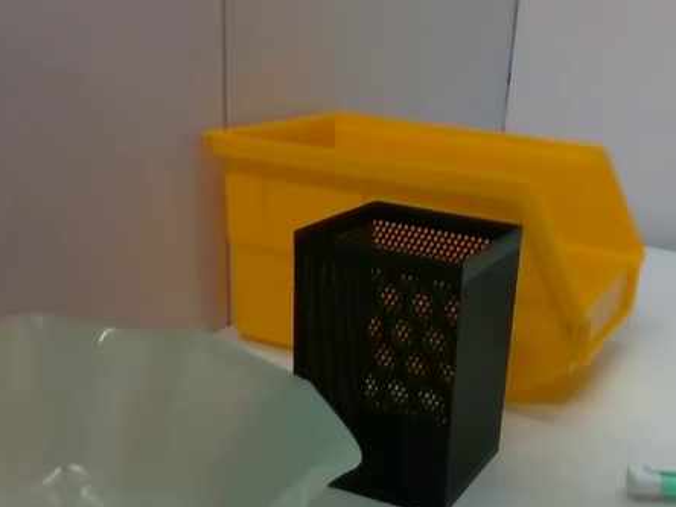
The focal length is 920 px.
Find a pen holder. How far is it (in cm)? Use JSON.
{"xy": [404, 290], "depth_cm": 34.7}
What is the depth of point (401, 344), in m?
0.356
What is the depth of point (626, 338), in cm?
59.8
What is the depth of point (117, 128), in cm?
45.6
